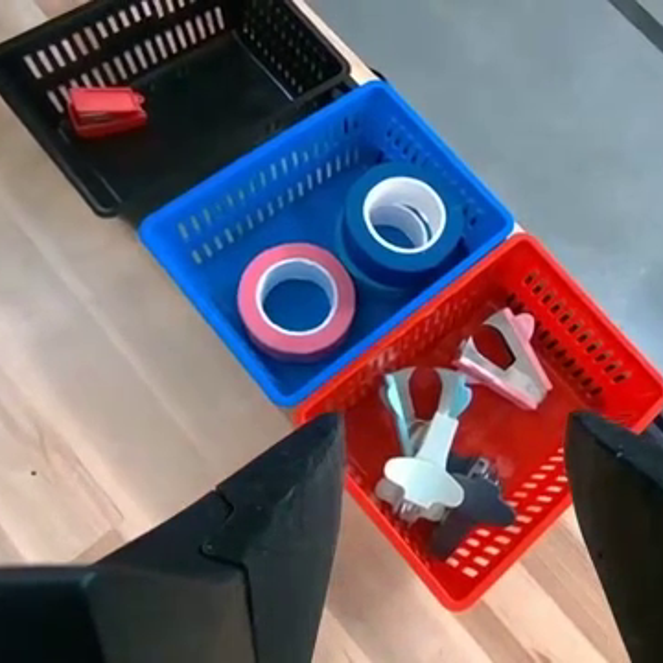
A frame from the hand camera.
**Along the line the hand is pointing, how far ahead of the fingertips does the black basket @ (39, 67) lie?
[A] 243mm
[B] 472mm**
[A]

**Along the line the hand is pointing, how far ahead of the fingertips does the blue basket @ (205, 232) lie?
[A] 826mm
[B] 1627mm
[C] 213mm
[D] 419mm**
[C]

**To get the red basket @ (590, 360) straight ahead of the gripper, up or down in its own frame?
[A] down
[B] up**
[A]

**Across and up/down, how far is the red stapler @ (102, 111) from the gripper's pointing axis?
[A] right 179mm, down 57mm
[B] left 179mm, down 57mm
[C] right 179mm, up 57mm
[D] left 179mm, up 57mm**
[D]

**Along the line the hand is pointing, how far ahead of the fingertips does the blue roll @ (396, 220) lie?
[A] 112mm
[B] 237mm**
[B]

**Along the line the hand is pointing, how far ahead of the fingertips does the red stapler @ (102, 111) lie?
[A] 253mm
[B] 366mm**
[A]

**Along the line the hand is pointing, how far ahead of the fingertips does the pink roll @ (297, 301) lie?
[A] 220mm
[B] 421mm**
[A]

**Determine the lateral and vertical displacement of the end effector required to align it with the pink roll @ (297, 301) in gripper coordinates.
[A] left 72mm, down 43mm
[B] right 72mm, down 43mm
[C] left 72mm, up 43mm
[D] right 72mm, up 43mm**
[A]

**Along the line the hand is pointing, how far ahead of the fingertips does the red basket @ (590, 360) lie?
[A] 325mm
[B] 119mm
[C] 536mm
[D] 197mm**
[D]

